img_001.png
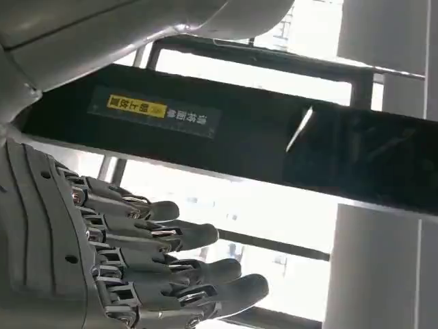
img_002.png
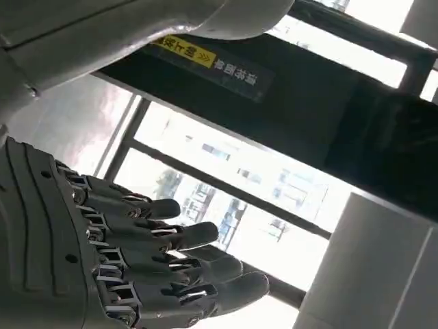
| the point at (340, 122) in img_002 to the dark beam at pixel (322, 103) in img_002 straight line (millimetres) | 35 |
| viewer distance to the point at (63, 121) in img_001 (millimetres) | 446 |
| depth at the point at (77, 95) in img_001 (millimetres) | 457 |
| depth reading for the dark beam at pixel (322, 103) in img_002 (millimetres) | 400 |
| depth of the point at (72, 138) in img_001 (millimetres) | 440 |
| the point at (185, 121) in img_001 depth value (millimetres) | 445 |
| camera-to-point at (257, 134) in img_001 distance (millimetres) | 440 |
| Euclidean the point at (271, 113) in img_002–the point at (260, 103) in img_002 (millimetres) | 19 |
